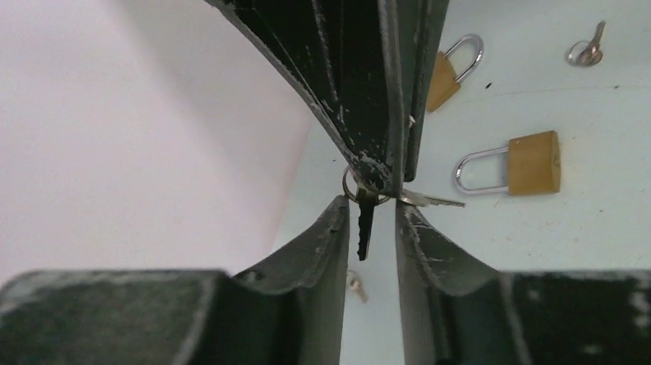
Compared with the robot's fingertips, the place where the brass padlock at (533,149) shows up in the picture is higher.
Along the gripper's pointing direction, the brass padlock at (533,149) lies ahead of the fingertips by 14.7 centimetres.
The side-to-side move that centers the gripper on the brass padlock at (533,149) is 14.7 centimetres right.
